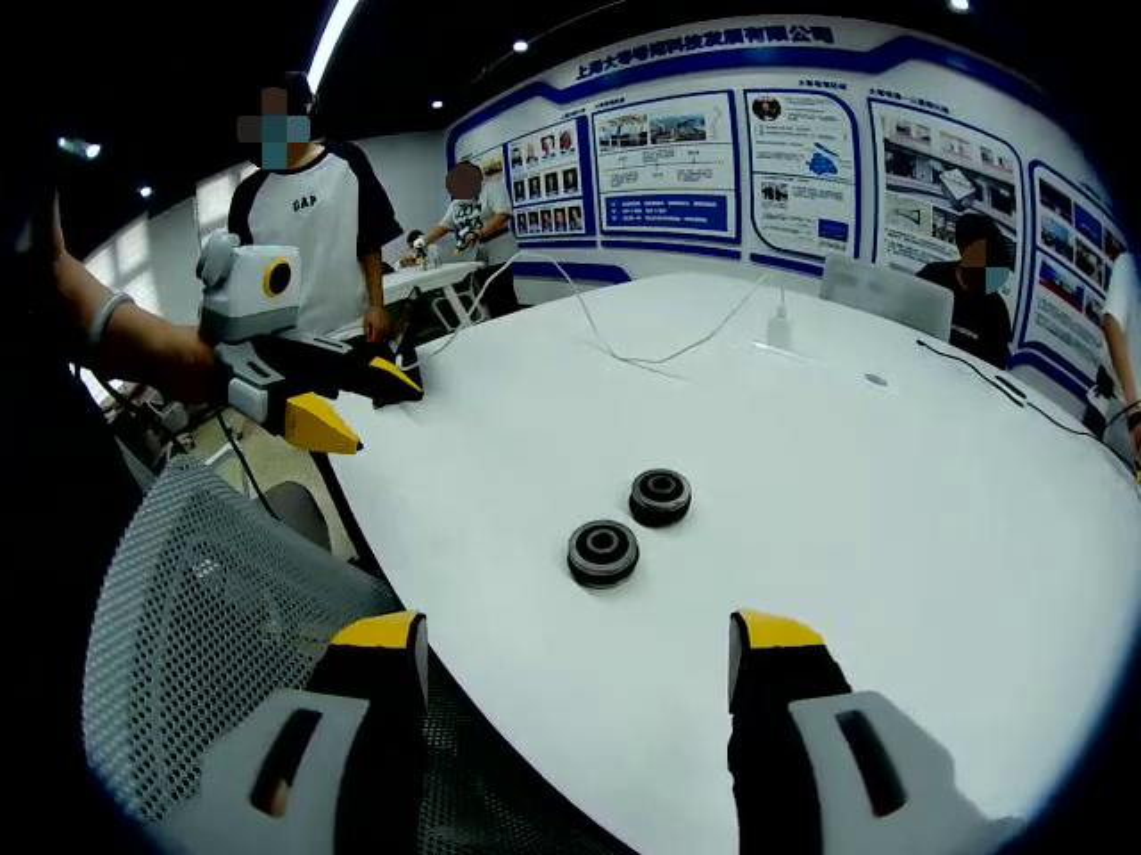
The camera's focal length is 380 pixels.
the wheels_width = 4 centimeters
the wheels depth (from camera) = 21 centimeters
